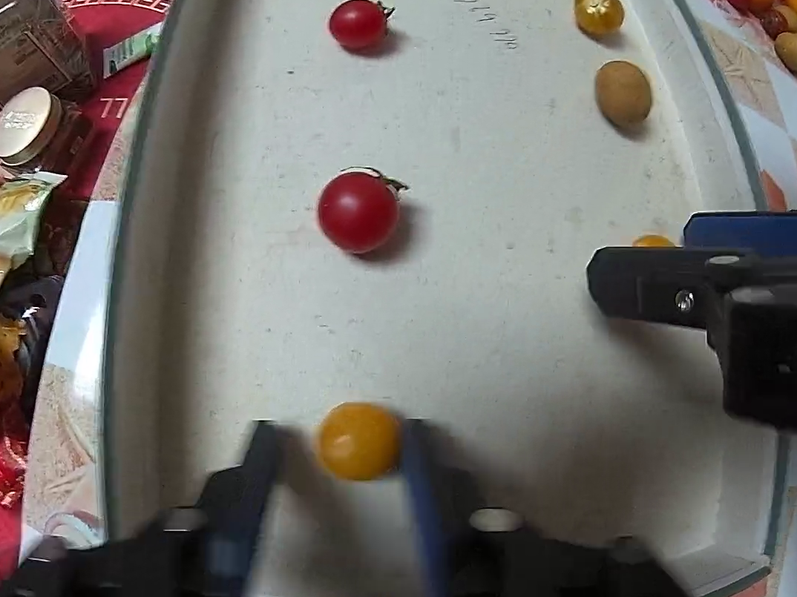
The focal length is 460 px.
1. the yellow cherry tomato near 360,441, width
23 millimetres
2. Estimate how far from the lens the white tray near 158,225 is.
129 millimetres
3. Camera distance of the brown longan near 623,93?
127 millimetres
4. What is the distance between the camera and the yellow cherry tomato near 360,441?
112 millimetres
